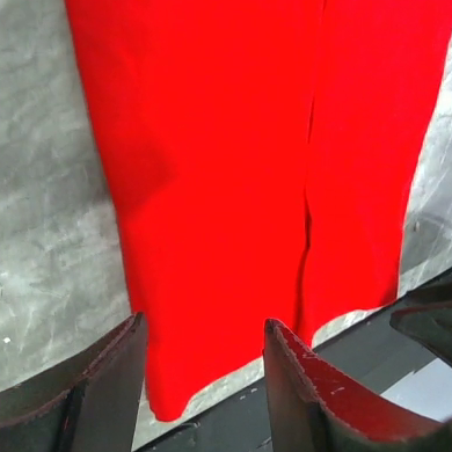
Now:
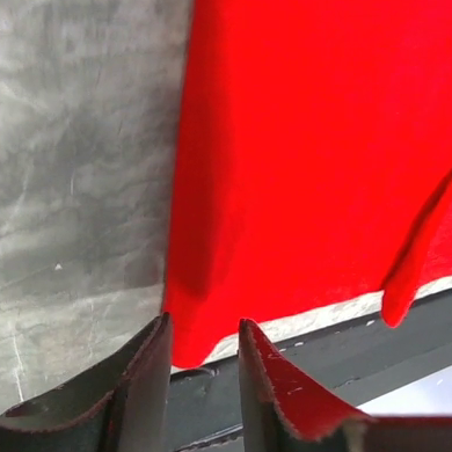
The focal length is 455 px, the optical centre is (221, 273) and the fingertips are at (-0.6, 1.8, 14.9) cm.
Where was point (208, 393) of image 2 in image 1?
[197, 442]
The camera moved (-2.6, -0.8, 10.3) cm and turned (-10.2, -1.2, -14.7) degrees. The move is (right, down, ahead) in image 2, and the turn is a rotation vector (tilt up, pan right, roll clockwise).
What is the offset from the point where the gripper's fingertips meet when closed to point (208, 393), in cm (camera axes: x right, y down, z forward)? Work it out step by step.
Match in image 1: (197, 442)
Lens distortion: small
Without the rotation = (197, 442) rotated by (10.2, 1.2, 14.7) degrees = (177, 346)
Shift in y = 346 - 393 = -47 px
Pixels from centre = 346 - 273 = 73 px
Depth = (focal length * move down - pixels from centre * move ahead) / shift = (455 * (-0.8) - 73 * 10.3) / (-47) = (-364 - 751.9) / (-47) = -1115.9 / (-47) = 23.7 cm
Right of the camera = (x - centre x) * depth / focal length = (208 - 221) * 23.7 / 455 = -0.7 cm
Down from the camera = (y - centre y) * depth / focal length = (393 - 273) * 23.7 / 455 = 6.3 cm
Offset = (right, down, depth) - fingertips = (-0.7, 6.3, 23.7) - (-0.6, 1.8, 14.9) = (-0.1, 4.5, 8.8) cm
If I closed now, would that point be between the fingertips? no
